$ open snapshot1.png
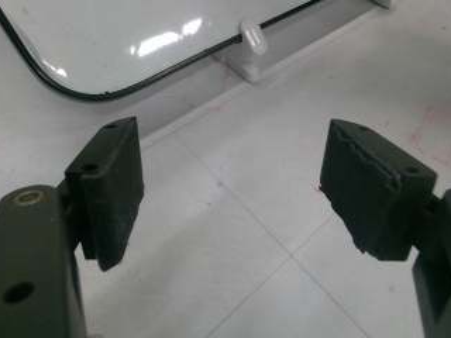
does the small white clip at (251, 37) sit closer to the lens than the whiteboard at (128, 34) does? no
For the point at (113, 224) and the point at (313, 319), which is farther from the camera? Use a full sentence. Comparing how far the point at (113, 224) and the point at (313, 319) are from the camera, the farther is the point at (313, 319).
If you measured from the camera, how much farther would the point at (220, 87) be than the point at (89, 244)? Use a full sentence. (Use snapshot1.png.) The point at (220, 87) sits deeper in the scene than the point at (89, 244), by 0.120 m.
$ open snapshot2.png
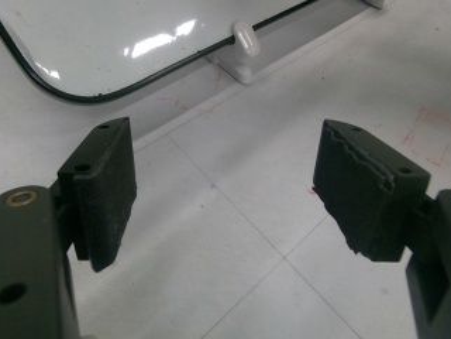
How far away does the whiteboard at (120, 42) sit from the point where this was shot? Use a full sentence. Measured from the camera, the whiteboard at (120, 42) is 0.147 m away.
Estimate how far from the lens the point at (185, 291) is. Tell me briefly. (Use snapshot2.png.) The point at (185, 291) is at a depth of 0.132 m.
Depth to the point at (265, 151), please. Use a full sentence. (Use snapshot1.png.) The range from the camera to the point at (265, 151) is 0.178 m.
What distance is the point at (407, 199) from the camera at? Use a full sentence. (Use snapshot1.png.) The camera is separated from the point at (407, 199) by 0.078 m.
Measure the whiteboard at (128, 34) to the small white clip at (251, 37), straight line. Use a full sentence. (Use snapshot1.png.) The estimated distance from the small white clip at (251, 37) to the whiteboard at (128, 34) is 0.071 m.
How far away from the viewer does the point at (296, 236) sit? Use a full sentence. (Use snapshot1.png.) Relative to the camera, the point at (296, 236) sits at a depth of 0.151 m.
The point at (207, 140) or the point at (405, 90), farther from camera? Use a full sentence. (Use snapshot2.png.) Between the point at (207, 140) and the point at (405, 90), the one lying at greater depth is the point at (405, 90).
